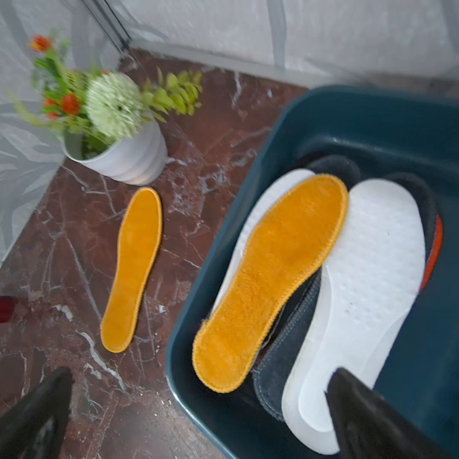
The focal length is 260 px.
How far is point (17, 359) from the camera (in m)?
0.454
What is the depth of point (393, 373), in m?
0.248
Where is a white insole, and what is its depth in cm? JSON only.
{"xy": [373, 266], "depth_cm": 23.4}
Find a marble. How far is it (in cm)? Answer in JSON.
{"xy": [128, 421], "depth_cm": 34.5}
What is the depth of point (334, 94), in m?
0.269
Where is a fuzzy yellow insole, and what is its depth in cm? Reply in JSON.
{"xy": [292, 240], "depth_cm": 26.4}
